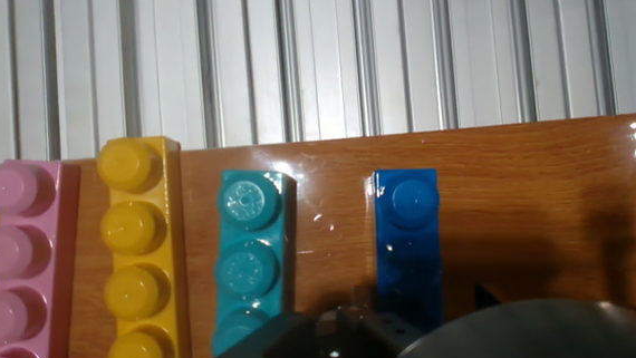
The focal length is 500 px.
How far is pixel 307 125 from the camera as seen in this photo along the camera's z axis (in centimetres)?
29.1

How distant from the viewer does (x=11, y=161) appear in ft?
0.876

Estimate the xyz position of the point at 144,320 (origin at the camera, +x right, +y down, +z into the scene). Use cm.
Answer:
(-8.9, 7.3, 26.3)

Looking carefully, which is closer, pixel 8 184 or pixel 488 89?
pixel 8 184

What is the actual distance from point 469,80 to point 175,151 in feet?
0.562

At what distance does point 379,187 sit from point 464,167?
6.6 cm

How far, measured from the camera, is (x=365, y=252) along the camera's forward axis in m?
0.282

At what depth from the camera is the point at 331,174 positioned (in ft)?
0.939

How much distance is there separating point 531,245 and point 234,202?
167 mm

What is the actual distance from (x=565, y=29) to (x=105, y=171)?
26.2 cm

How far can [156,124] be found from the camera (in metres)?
0.295

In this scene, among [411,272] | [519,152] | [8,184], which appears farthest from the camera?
[519,152]

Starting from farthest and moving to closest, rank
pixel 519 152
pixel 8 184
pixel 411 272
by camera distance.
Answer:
pixel 519 152 > pixel 8 184 > pixel 411 272

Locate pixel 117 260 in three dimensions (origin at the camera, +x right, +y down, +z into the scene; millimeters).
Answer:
(-103, 42, 266)

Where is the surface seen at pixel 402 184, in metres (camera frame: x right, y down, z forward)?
(0.039, 0.003, 0.229)

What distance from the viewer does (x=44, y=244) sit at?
26.6 centimetres

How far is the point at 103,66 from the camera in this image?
11.75 inches

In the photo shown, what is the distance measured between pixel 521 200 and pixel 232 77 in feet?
0.588

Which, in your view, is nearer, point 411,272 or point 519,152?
point 411,272

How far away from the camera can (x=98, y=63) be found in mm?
299

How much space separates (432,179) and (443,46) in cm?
9.6

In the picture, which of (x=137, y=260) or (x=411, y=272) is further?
(x=137, y=260)

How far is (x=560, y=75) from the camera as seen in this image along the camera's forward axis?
0.286 metres
